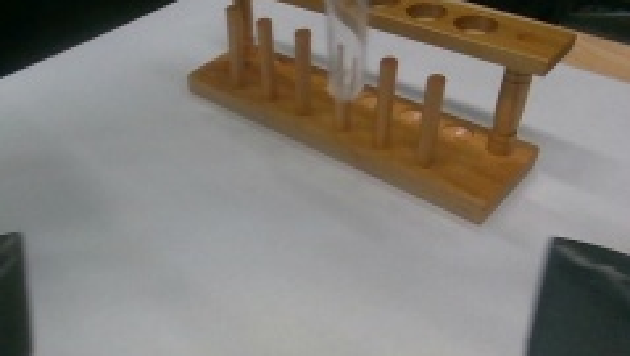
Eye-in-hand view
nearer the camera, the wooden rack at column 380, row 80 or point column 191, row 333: point column 191, row 333
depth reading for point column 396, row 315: 286 mm
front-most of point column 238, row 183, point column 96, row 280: point column 96, row 280
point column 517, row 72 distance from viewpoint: 325 mm
